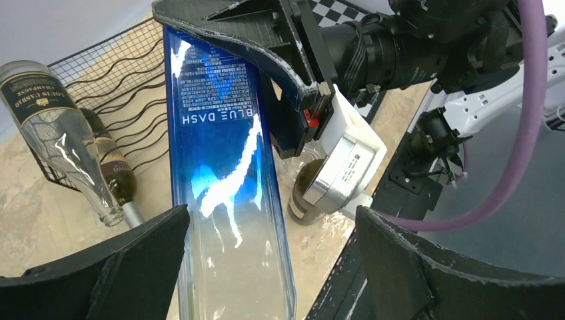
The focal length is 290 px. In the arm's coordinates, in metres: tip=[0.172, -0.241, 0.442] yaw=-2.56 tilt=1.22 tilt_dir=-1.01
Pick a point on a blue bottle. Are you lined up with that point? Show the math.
Blue bottle: at (236, 283)
Where the gripper would land if lowered vertically: (271, 215)
Gap right in the picture ≈ -0.019 m
Gap up in the picture ≈ -0.036 m
Picture right, in the arm's axes = (cos(yaw), sin(yaw)) = (cos(-2.56), sin(-2.56)) = (-0.836, -0.549)
Picture up, in the arm's axes = (-sin(yaw), cos(yaw)) = (0.549, -0.836)
Move = gap right · picture right + gap up · picture up = -0.019 · (-0.836, -0.549) + (-0.036) · (0.549, -0.836) = (-0.004, 0.041) m
Goal = tip + move = (0.172, -0.241) + (-0.004, 0.041) = (0.168, -0.200) m
Length of the move = √((-0.004)² + 0.041²) = 0.041 m
Lined up (within 0.02 m)? 0.041 ≥ 0.02, so no
